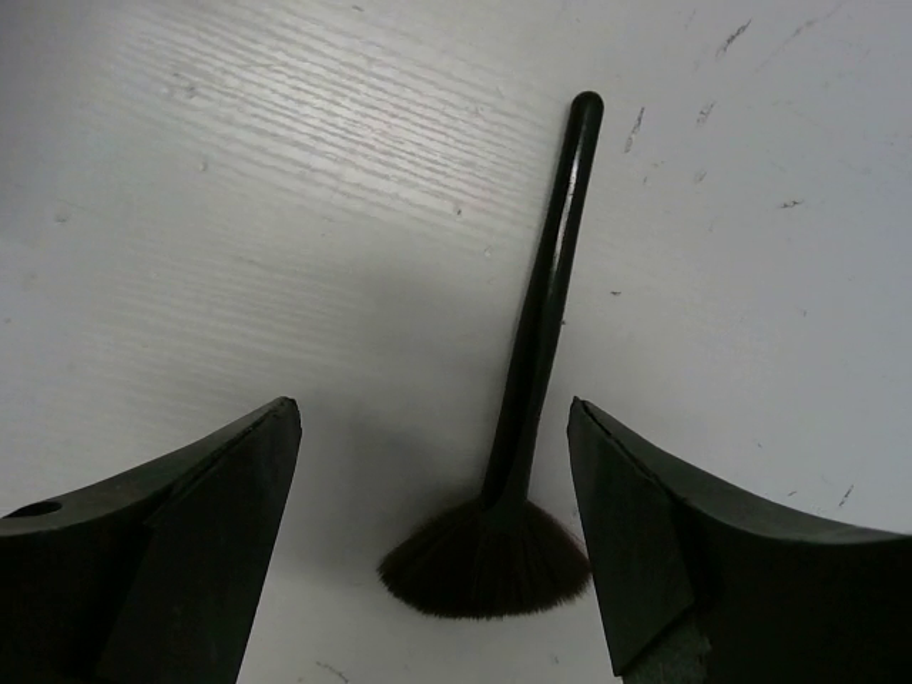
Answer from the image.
Where does the black brush sit, left or right, with respect to the gripper?

Right

